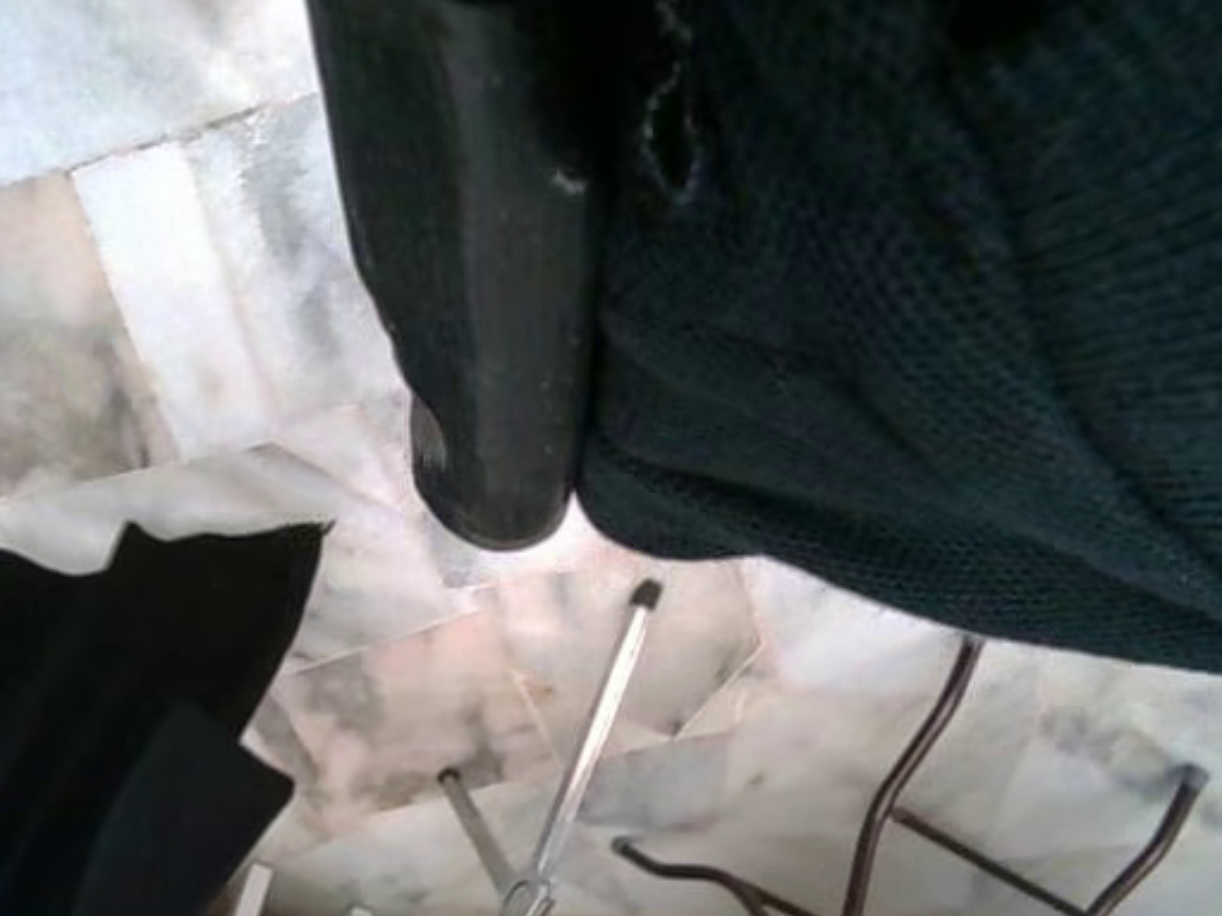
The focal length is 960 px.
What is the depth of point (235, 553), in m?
1.014
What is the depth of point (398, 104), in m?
0.072
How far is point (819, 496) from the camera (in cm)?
7.5
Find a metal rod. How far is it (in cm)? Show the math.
Position in the image: (606, 706)
Edge pixels: (538, 879), (653, 582)
Size in pixels = sqrt((653 - 538)**2 + (879 - 582)**2) = 318 px
Actual size ~ 33.9 cm
Distance from the camera = focal length * actual size / size in pixels = 960 * 33.9 / 318 = 102.3 cm
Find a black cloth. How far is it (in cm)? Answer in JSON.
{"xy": [941, 312], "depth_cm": 6.2}
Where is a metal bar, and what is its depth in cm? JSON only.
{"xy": [1192, 778], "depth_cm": 117.5}
